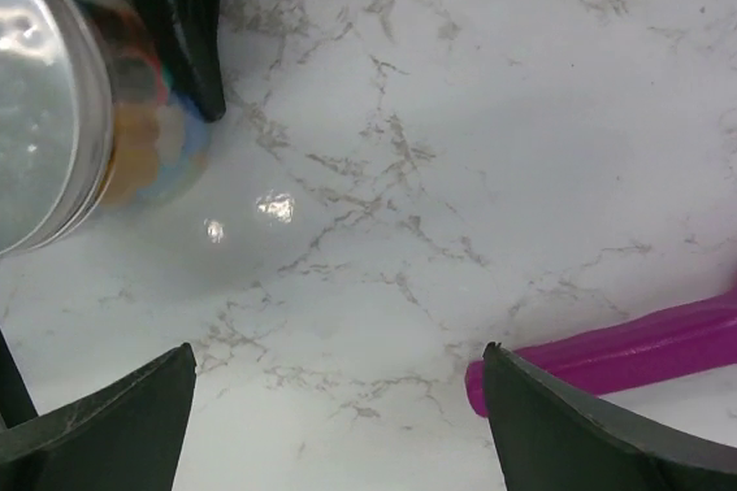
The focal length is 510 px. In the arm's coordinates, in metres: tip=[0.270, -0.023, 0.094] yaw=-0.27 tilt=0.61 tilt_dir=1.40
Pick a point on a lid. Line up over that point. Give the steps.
Lid: pixel (20, 90)
Where the gripper would land: (351, 291)
Error right in the image ≈ -0.073 m
Error up in the image ≈ 0.075 m
Image right, in the arm's axes = (cos(yaw), sin(yaw)) = (cos(-0.27), sin(-0.27)) = (0.964, -0.267)
Image up, in the arm's axes = (-sin(yaw), cos(yaw)) = (0.267, 0.964)
Move = error right × image right + error up × image up = -0.073 × (0.964, -0.267) + 0.075 × (0.267, 0.964) = (-0.050, 0.092) m
New position = tip + move = (0.270, -0.023) + (-0.050, 0.092) = (0.220, 0.069) m
Length of the move = √((-0.050)² + 0.092²) = 0.105 m
Lined up before the move (within 0.02 m)? 0.105 ≥ 0.02, so no
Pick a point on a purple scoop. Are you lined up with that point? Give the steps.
Purple scoop: pixel (706, 334)
Where the gripper would land: (351, 291)
Error right in the image ≈ 0.137 m
Error up in the image ≈ -0.006 m
Image right, in the arm's axes = (cos(yaw), sin(yaw)) = (cos(-0.27), sin(-0.27)) = (0.964, -0.267)
Image up, in the arm's axes = (-sin(yaw), cos(yaw)) = (0.267, 0.964)
Move = error right × image right + error up × image up = 0.137 × (0.964, -0.267) + (-0.006) × (0.267, 0.964) = (0.130, -0.042) m
New position = tip + move = (0.270, -0.023) + (0.130, -0.042) = (0.400, -0.065) m
Length of the move = √(0.130² + (-0.042)²) = 0.137 m
Lined up (within 0.02 m)? 0.137 ≥ 0.02, so no
